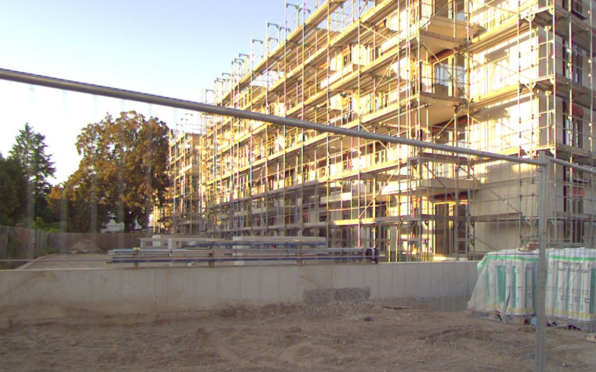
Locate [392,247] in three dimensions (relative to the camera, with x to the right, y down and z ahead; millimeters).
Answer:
(4502, 2798, 26267)

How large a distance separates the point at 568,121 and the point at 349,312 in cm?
1320

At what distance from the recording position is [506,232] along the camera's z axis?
19.3 m

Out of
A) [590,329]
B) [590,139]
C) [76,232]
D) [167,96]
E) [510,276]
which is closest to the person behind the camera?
[167,96]

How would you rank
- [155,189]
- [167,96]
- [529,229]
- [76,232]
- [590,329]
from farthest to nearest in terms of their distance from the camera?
[155,189] > [76,232] > [529,229] > [590,329] > [167,96]

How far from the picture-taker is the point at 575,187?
63.8 ft

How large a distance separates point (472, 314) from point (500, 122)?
11724 mm

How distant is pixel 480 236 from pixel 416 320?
40.4 ft

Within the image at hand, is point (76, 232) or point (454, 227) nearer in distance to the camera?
point (454, 227)

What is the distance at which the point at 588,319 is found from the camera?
27.0ft

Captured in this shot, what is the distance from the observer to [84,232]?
63315mm

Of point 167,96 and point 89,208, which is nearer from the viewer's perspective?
point 167,96

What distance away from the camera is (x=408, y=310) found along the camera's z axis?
10.2 metres

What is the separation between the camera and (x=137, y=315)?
935 cm

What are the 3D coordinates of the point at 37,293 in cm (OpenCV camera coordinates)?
(-403, 162, 885)

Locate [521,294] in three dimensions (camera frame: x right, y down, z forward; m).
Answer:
(3.65, 1.71, 8.88)

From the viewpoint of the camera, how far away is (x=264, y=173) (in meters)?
41.9

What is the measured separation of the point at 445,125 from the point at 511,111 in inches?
146

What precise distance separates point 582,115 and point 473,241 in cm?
556

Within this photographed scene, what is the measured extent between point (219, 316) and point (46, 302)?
2.72 meters

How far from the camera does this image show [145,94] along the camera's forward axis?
214 cm

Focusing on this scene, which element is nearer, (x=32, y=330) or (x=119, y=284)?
(x=32, y=330)

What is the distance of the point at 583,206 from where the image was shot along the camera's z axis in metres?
19.9
